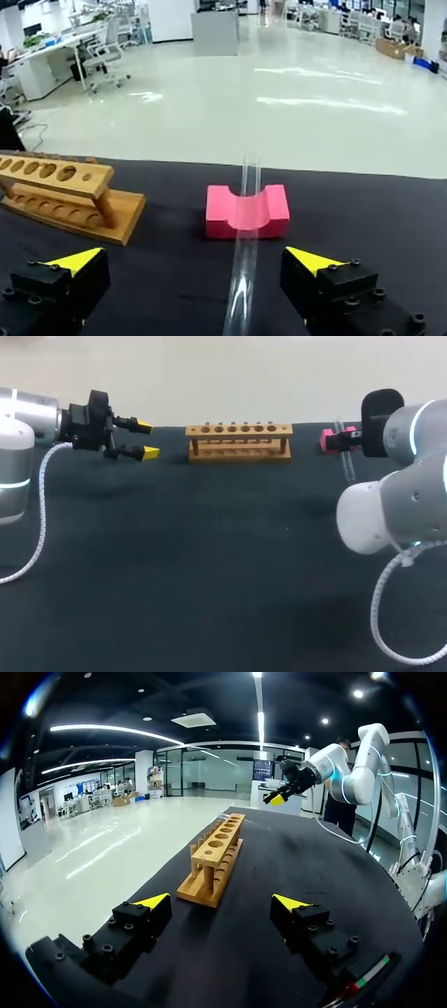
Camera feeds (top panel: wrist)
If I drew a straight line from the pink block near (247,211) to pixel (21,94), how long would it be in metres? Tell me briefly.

4.37m or so.

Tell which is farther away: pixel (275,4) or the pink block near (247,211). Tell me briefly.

That would be pixel (275,4).

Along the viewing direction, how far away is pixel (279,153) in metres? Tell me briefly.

It's 1.70m away.

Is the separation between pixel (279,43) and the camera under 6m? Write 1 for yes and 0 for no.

1

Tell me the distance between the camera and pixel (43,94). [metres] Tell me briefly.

Somewhere near 2.79m.

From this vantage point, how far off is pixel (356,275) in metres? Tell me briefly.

Roughly 0.07m.

